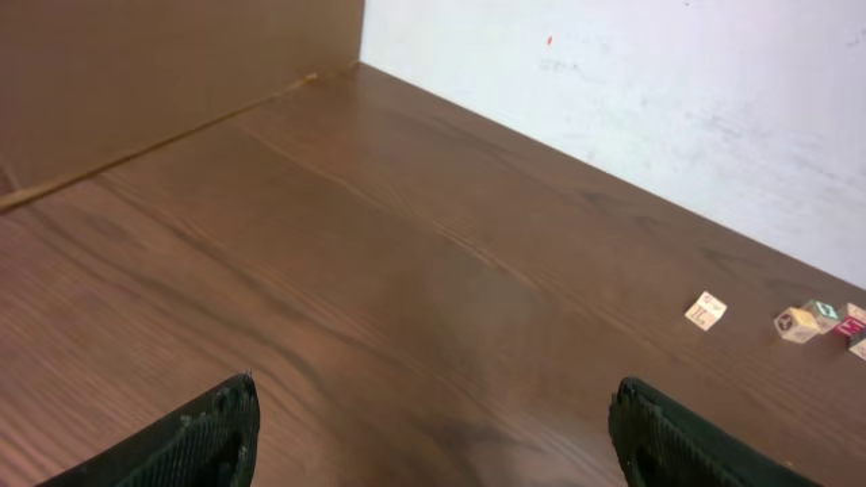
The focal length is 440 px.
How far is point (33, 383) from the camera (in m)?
0.343
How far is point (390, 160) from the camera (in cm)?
65.7
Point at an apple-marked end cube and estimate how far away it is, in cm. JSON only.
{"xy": [822, 311], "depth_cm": 55.9}
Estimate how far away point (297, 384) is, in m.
0.386
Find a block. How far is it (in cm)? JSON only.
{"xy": [794, 323], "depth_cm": 54.3}
